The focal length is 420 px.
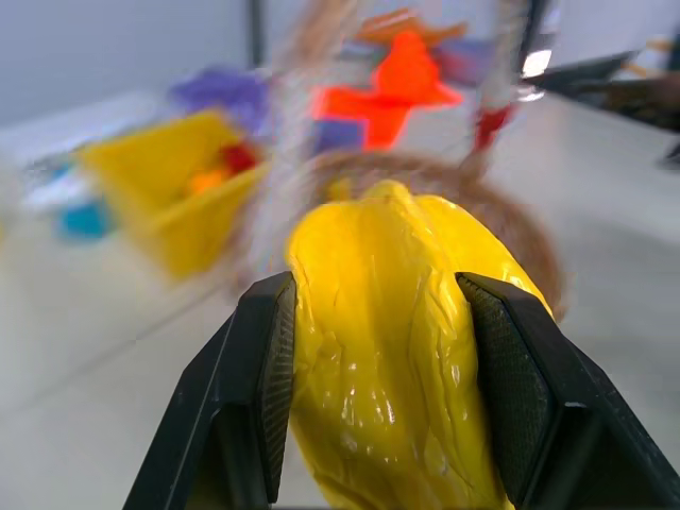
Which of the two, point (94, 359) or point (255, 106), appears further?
point (255, 106)

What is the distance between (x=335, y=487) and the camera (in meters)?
0.083

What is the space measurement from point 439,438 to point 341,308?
0.032m

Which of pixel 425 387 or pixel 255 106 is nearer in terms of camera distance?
pixel 425 387

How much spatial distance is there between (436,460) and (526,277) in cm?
5.1

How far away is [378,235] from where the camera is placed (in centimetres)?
10.2

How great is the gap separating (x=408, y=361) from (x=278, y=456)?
0.095 feet

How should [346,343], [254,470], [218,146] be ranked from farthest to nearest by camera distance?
[218,146]
[346,343]
[254,470]

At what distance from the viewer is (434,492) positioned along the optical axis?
0.244 feet

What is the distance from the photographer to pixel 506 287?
0.263 feet

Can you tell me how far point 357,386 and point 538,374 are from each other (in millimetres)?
34

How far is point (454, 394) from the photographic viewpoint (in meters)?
0.073

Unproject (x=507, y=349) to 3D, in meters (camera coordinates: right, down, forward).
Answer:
(0.028, 0.015, 0.070)

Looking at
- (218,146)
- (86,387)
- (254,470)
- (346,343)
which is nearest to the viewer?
(254,470)

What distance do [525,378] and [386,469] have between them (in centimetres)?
3.2

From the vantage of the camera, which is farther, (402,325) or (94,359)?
(94,359)

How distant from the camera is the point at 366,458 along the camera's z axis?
78mm

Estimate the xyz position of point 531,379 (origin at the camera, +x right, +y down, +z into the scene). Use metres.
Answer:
(0.029, 0.019, 0.062)

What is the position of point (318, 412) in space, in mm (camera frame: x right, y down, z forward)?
(-4, 31, 83)

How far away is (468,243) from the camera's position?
4.32 inches

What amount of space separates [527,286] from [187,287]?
30.0 centimetres

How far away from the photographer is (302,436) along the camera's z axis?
0.087 m

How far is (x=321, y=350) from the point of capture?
0.086 metres
